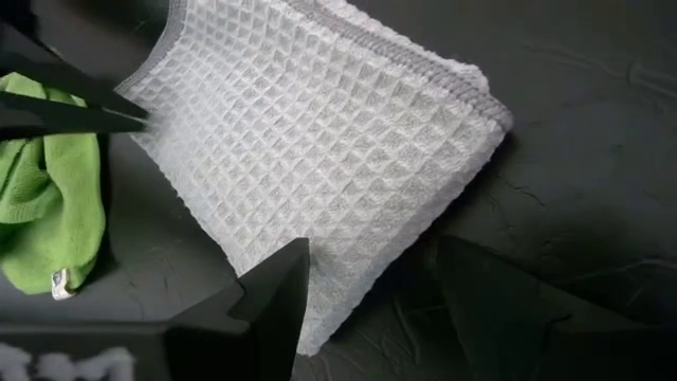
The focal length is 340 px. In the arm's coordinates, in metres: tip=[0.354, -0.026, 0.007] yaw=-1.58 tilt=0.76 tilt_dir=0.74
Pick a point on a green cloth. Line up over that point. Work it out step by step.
Green cloth: pixel (53, 220)
Where the gripper would land: (382, 250)
Offset right in the picture ~ -0.266 m
Offset up in the picture ~ 0.022 m
Picture right, in the arm's axes = (cos(yaw), sin(yaw)) = (cos(-1.58), sin(-1.58)) = (-0.009, -1.000)
Picture up, in the arm's axes = (-sin(yaw), cos(yaw)) = (1.000, -0.009)
Move = offset right * picture right + offset up * picture up = -0.266 * (-0.009, -1.000) + 0.022 * (1.000, -0.009) = (0.024, 0.266) m
Goal = tip + move = (0.354, -0.026) + (0.024, 0.266) = (0.378, 0.240) m
Distance to move = sqrt(0.024**2 + 0.266**2) = 0.267 m
Lined up already (within 0.02 m)? 0.267 >= 0.02, so no
